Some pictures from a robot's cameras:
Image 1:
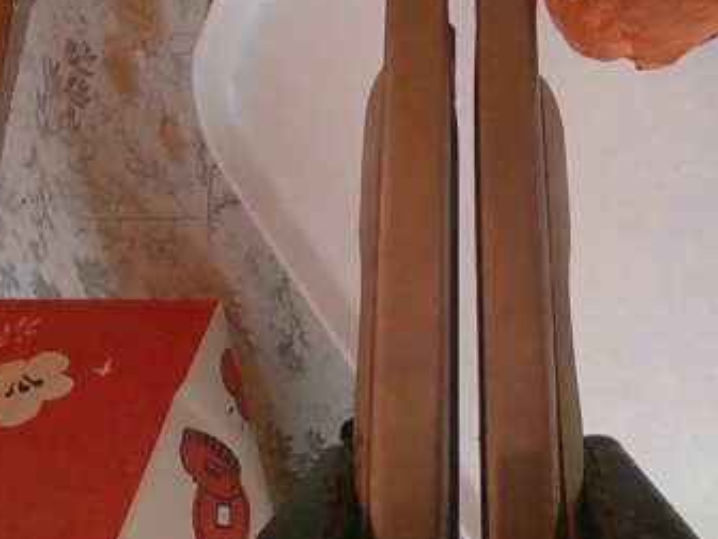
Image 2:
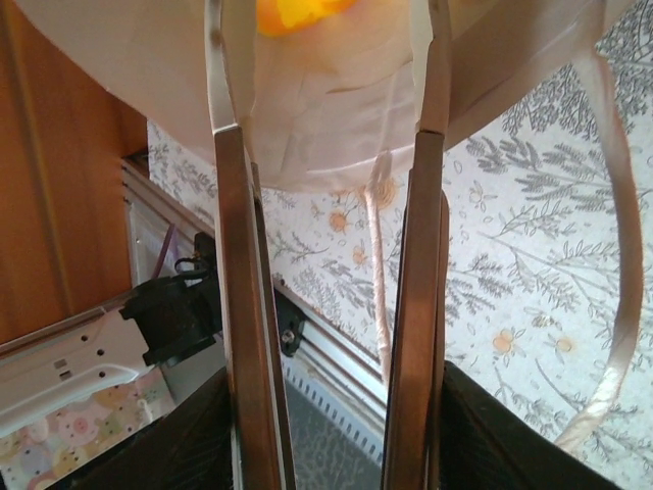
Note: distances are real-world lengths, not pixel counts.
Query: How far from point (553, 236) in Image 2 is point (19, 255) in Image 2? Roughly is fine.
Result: 689 mm
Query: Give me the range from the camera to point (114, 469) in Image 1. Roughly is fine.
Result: 285 mm
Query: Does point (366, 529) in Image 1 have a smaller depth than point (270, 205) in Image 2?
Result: yes
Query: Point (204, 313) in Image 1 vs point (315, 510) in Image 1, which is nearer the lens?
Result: point (315, 510) in Image 1
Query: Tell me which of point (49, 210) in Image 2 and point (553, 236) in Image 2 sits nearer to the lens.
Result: point (553, 236) in Image 2
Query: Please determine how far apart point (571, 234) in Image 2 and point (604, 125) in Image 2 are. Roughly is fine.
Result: 65 mm
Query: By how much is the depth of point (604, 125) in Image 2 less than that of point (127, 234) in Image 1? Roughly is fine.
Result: 211 mm
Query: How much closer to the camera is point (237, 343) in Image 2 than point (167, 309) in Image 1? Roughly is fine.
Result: 276 mm
